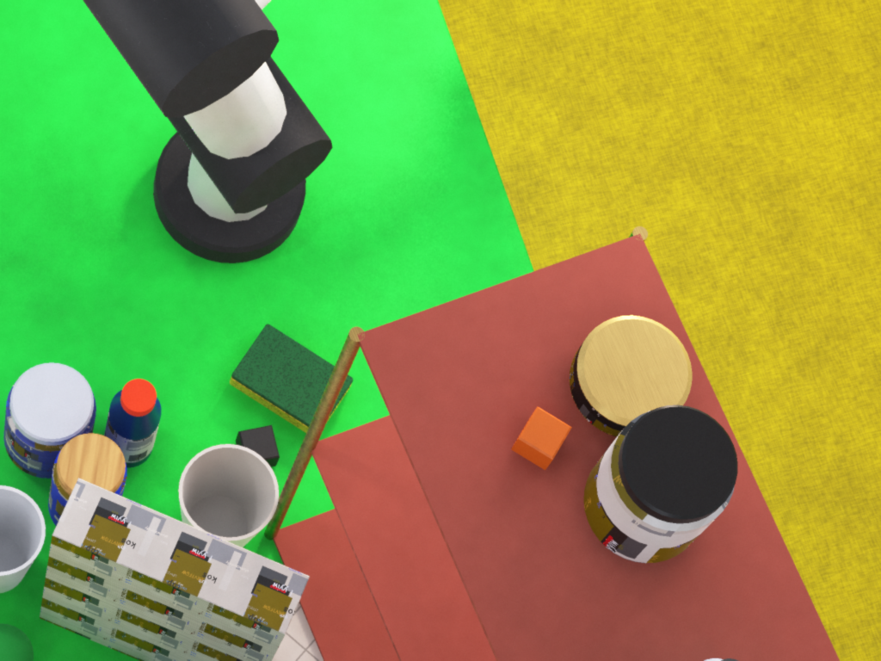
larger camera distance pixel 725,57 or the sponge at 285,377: Pixel 725,57.
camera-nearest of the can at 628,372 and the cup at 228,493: The can.
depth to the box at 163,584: 7.2 ft.
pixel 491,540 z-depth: 6.5 ft.
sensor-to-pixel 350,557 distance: 8.2 ft.
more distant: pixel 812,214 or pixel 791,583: Pixel 812,214.
